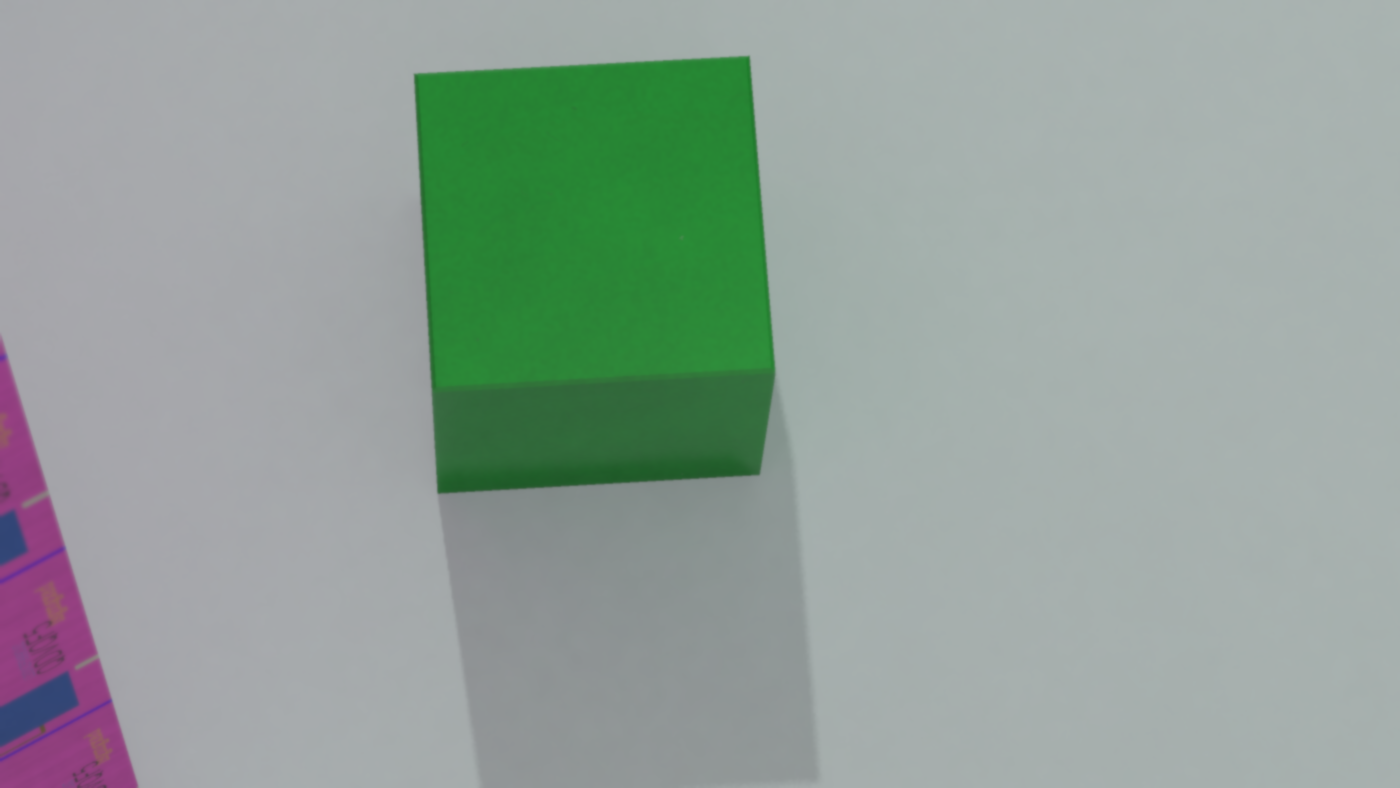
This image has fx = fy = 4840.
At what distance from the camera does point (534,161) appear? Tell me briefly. I'd estimate 23.1 inches.
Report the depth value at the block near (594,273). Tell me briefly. Looks like 22.9 inches.
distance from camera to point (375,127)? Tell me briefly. Around 24.9 inches.
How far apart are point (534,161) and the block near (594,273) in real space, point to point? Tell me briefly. Around 0.6 inches.
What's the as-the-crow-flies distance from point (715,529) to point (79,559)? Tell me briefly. 3.2 inches or so.
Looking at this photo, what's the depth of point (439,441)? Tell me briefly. That's 23.4 inches.
